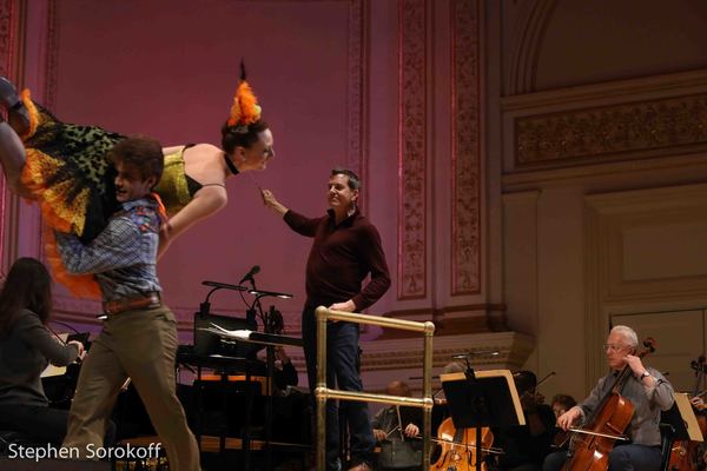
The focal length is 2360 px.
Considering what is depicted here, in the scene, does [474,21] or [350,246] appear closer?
[350,246]

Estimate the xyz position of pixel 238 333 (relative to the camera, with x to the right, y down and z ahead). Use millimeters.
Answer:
(-502, 430, 10319)

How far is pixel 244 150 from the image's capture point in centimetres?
860

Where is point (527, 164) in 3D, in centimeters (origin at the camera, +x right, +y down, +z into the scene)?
(147, -60, 1999)

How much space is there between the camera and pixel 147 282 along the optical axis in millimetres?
8023

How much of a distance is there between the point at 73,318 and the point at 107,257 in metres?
11.1

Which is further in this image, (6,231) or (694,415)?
(6,231)

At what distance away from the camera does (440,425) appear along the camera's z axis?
1555cm

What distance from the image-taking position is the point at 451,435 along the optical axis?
1512cm

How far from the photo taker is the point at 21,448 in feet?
31.8

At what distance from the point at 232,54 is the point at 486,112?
2436 millimetres

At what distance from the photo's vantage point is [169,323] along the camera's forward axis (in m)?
8.07

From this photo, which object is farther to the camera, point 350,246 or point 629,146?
point 629,146

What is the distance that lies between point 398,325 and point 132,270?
6.69 ft

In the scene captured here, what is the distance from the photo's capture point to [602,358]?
18.9m

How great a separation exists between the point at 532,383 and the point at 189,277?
14.9ft

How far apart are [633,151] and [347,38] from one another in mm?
3392

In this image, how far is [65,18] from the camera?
19844mm

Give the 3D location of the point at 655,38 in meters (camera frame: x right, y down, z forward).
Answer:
(2.49, -1.63, 19.46)

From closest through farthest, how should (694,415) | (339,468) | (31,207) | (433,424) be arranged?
(339,468)
(694,415)
(433,424)
(31,207)

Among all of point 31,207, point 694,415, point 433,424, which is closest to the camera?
point 694,415

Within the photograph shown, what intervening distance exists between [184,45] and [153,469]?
7650 mm

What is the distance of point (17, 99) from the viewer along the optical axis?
26.3 ft
